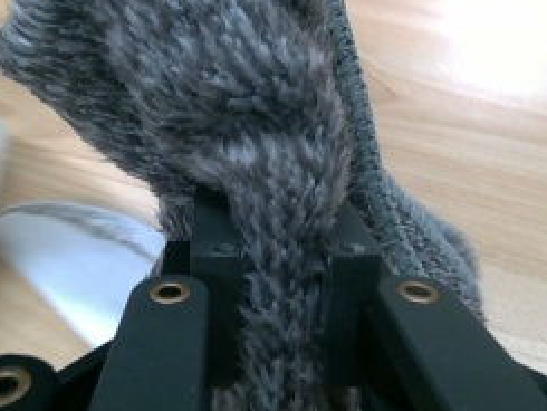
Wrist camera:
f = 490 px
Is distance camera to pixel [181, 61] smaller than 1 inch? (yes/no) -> No.
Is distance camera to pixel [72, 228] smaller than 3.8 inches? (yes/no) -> No.
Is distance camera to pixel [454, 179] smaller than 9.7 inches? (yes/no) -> Yes.
